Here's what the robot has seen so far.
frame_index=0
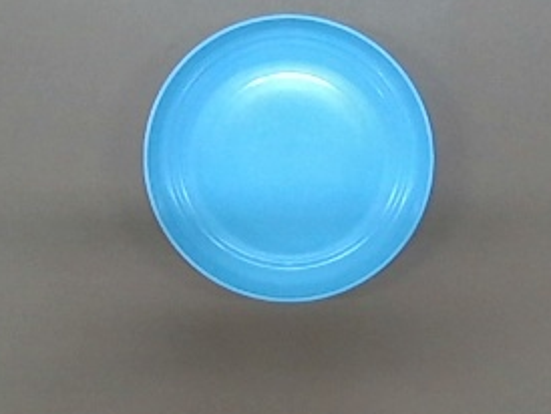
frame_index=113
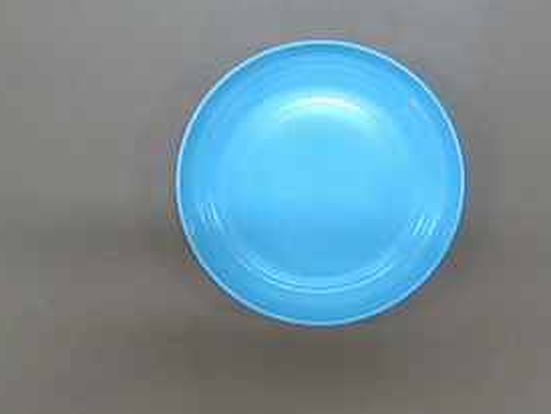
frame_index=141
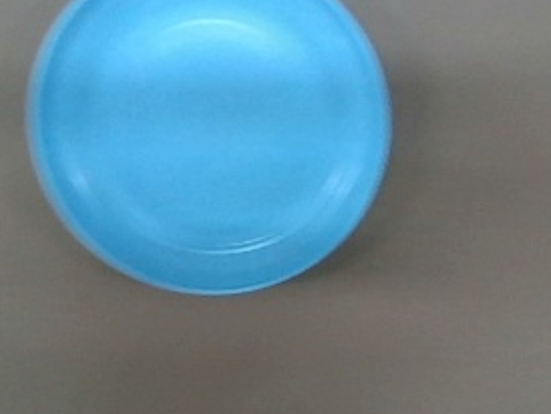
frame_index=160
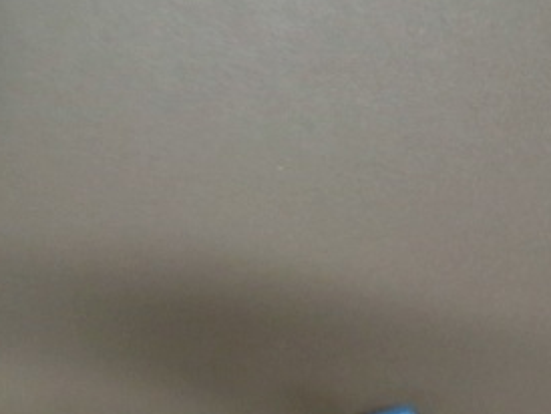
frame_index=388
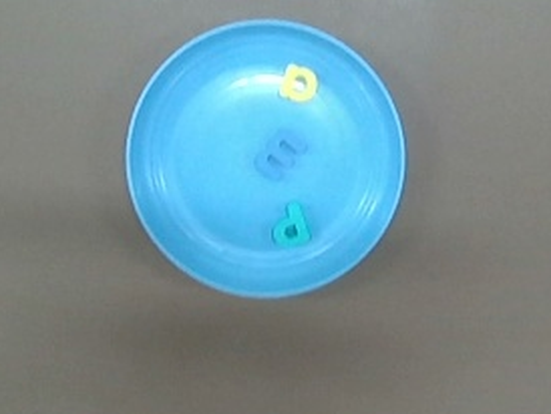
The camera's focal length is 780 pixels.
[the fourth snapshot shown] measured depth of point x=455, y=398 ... 286 mm
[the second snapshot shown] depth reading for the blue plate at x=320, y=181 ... 552 mm
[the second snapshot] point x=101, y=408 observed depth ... 591 mm
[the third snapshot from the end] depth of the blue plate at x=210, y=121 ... 450 mm
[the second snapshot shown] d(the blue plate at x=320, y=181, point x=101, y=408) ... 239 mm
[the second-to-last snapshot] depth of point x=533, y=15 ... 274 mm
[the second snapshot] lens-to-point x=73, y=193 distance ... 563 mm
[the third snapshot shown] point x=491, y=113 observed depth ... 454 mm
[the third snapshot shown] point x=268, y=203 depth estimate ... 464 mm
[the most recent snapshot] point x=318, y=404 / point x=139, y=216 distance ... 205 mm
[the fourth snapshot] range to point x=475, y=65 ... 274 mm
